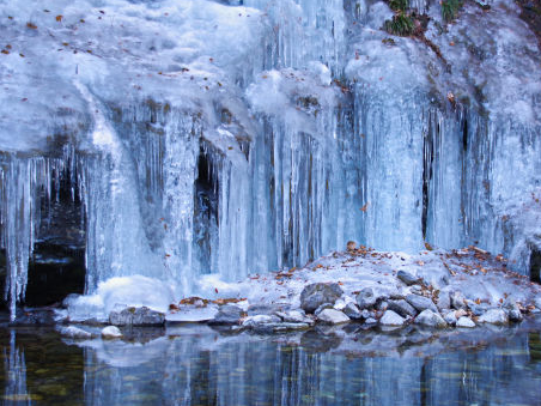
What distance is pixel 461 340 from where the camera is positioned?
6548 mm

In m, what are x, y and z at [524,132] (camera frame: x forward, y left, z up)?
(12.05, -5.75, 1.59)

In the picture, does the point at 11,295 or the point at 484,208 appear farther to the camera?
the point at 484,208

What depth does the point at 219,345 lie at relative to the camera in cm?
630

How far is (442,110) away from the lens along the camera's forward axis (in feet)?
37.9

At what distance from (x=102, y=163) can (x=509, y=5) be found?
40.7 ft

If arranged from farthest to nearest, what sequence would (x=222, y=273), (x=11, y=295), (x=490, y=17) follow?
(x=490, y=17) > (x=222, y=273) > (x=11, y=295)

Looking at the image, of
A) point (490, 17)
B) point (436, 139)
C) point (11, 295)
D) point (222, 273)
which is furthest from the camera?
point (490, 17)

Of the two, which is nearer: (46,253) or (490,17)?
(46,253)

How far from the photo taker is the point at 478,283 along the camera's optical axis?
9.50m

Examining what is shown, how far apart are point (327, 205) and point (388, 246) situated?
1.47m

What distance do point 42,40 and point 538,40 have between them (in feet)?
39.2

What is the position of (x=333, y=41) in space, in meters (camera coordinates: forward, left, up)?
(12.88, -1.49, 3.82)

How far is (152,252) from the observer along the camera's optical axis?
8.99 meters

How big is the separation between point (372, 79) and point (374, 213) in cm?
302

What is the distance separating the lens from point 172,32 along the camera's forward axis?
11.4 metres

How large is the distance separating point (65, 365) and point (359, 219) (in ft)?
24.6

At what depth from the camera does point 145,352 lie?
19.1 ft

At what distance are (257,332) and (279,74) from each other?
6245mm

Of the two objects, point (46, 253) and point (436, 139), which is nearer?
point (46, 253)

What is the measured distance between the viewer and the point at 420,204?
11116 mm

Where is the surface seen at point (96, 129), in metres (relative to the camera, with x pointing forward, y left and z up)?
(8.60, 2.66, 1.12)

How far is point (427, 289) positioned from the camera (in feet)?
28.9
